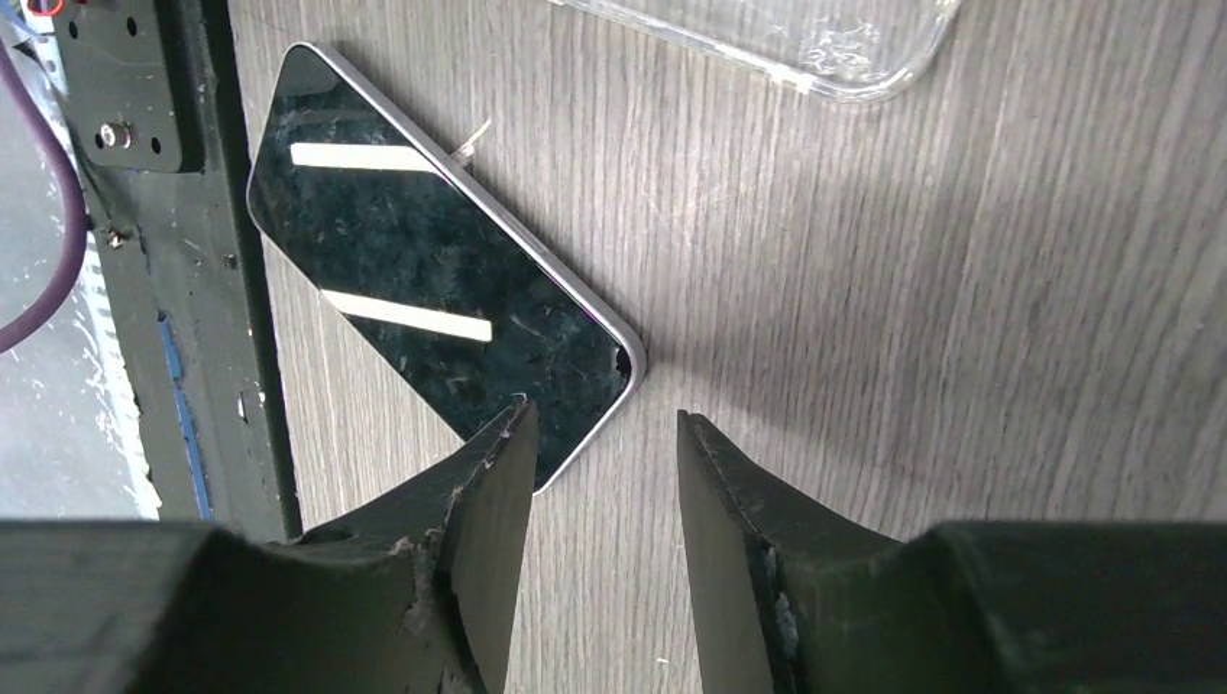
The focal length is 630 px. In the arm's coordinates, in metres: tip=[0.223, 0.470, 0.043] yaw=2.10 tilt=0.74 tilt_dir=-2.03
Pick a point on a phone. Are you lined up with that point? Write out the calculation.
Phone: at (479, 317)
Where the gripper would land, going straight down: (640, 392)
Offset right in the picture ≈ -0.053 m
Offset up in the picture ≈ 0.015 m
Picture right, in the arm's axes = (cos(yaw), sin(yaw)) = (cos(2.10), sin(2.10)) = (-0.505, 0.863)
Picture up, in the arm's axes = (-sin(yaw), cos(yaw)) = (-0.863, -0.505)
Move = offset right × picture right + offset up × picture up = -0.053 × (-0.505, 0.863) + 0.015 × (-0.863, -0.505) = (0.014, -0.053) m
Goal = tip + move = (0.223, 0.470) + (0.014, -0.053) = (0.237, 0.417) m
Distance to move = √(0.014² + (-0.053)²) = 0.055 m
Lined up (within 0.02 m)? 0.055 ≥ 0.02, so no
